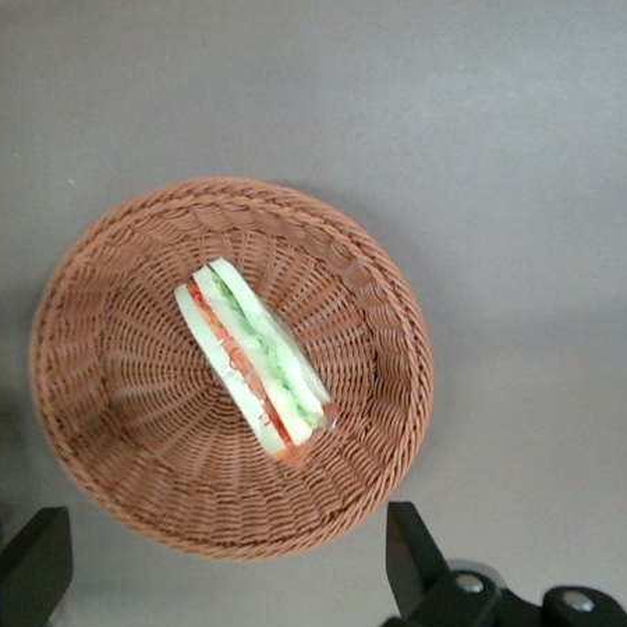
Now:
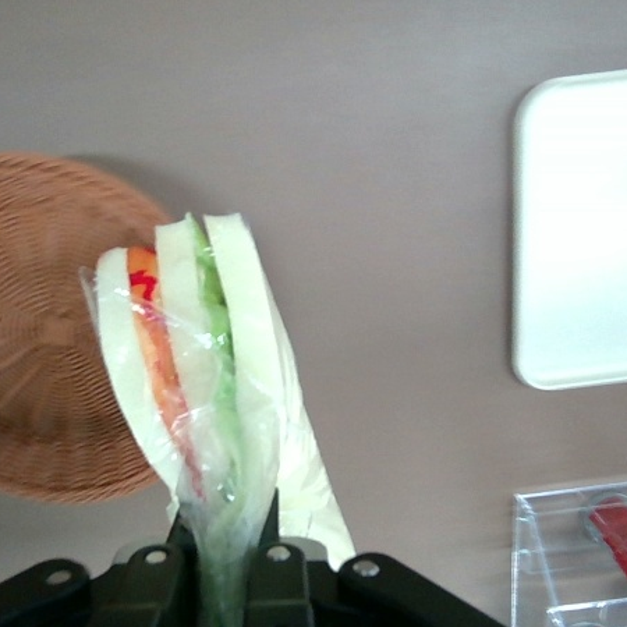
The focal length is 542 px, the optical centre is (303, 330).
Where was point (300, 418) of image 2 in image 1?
moved
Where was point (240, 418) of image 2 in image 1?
moved
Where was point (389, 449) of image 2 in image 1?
[577, 498]
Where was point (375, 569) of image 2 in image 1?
on the gripper
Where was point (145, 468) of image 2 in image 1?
[325, 522]
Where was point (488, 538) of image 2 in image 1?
out of view
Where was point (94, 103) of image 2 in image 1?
[285, 127]
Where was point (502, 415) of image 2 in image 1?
out of view
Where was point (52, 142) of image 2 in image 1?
[238, 169]
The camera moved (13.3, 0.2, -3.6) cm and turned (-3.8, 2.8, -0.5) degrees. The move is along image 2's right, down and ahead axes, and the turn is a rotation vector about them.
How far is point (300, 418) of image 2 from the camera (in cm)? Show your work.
Match in image 1: it moved, so can't triangulate
Estimated depth ~ 15.6 cm
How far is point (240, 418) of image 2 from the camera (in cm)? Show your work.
Match in image 1: it moved, so can't triangulate
Estimated depth ~ 14.0 cm
